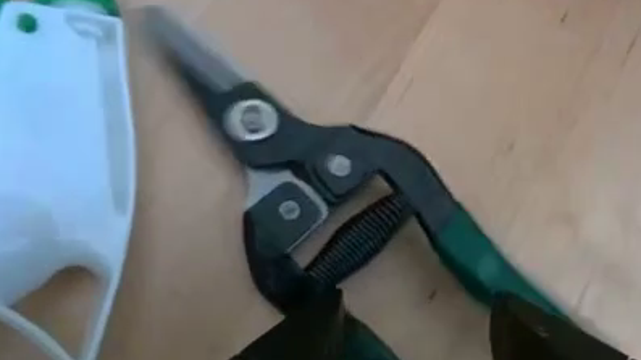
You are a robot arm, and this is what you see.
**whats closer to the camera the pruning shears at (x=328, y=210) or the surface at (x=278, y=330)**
the surface at (x=278, y=330)

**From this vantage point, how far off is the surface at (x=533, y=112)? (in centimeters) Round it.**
14 centimetres

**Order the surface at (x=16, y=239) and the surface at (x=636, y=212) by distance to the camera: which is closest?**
the surface at (x=16, y=239)

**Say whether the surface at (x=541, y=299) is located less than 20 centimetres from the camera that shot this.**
yep

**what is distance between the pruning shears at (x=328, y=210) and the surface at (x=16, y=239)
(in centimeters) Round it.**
6 centimetres

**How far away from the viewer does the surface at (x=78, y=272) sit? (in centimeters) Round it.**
11 centimetres

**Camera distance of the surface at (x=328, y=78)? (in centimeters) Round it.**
13 centimetres

